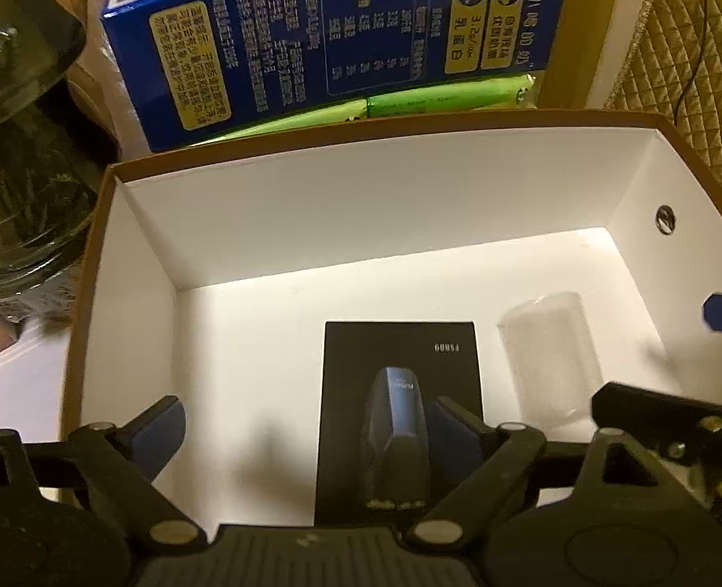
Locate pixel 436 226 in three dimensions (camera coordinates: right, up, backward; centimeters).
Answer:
(4.9, 4.3, -28.8)

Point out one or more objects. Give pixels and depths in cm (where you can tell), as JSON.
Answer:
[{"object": "white-lined cardboard box", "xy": [377, 199], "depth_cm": 25.6}, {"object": "black product box", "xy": [401, 387], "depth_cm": 21.2}, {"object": "green packet", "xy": [443, 102]}, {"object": "clear plastic cup", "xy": [549, 360]}, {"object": "blue carton", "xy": [334, 36], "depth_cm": 21.3}, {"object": "quilted cushion", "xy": [710, 108]}]

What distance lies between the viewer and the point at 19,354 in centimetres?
25.8

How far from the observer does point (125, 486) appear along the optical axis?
0.07 m

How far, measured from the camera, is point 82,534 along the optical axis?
0.05 m

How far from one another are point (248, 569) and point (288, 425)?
20.0 cm

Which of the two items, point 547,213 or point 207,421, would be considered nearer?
point 207,421

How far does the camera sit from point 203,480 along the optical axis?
0.739ft

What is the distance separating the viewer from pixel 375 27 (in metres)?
0.22

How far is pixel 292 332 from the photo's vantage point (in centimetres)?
27.8

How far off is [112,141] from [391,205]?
0.570 feet

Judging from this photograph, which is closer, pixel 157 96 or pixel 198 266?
pixel 157 96

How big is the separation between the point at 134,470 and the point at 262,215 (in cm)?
19.2

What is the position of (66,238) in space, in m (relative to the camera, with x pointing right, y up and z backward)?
(-0.158, 0.030, -0.205)

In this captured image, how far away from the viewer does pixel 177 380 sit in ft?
0.82

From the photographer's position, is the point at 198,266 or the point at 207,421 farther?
the point at 198,266

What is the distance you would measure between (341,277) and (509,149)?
135 millimetres

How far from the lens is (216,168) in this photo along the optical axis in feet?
0.70
